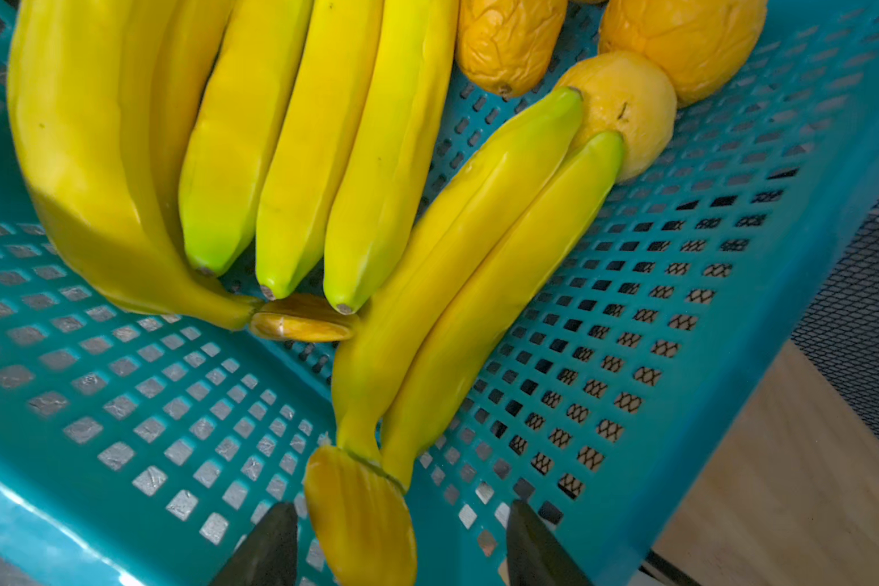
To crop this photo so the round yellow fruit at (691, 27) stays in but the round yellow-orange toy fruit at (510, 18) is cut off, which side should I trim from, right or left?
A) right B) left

B)

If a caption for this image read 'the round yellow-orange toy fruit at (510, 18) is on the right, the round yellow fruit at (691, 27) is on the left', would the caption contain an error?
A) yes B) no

A)

